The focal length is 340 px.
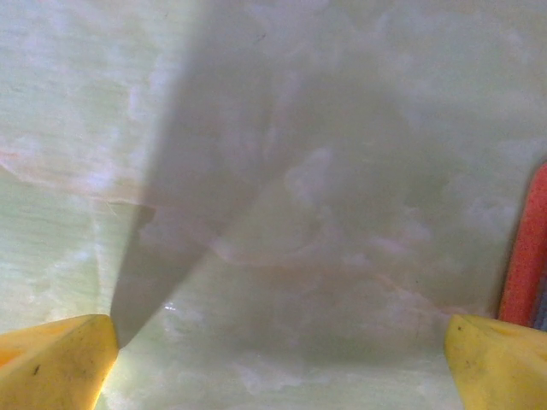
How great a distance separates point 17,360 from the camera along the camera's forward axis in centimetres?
6.3

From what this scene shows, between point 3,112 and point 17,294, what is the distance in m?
0.048

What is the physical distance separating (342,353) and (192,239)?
0.054m

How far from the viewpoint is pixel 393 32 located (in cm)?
8.2

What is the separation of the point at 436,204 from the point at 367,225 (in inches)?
0.76

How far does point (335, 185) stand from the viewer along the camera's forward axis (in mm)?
88

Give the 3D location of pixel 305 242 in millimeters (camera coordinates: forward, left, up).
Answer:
(90, -9, -10)

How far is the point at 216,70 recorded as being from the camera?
0.082 m

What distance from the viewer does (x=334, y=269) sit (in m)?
0.092

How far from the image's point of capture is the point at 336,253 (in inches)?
3.60

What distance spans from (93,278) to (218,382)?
46mm

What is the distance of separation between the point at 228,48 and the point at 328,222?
0.166 ft

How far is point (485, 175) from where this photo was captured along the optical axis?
8.9 cm

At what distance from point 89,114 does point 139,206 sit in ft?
0.085

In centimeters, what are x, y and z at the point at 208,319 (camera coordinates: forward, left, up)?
(9.4, 1.8, -3.2)

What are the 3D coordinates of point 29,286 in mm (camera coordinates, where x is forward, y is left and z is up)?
(90, 66, -22)

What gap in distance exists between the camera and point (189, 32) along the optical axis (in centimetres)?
8.0

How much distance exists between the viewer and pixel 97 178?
0.281 ft
